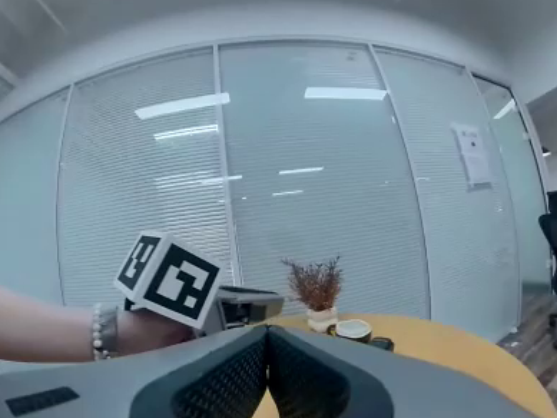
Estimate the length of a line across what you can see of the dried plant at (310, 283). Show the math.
Physical span ~ 17.8 cm
Edges: (289, 285), (341, 282)
Span in the image = sqrt((341 - 289)**2 + (285 - 282)**2) = 52 px
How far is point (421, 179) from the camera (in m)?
1.132
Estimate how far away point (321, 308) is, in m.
0.681
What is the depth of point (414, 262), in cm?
107.7
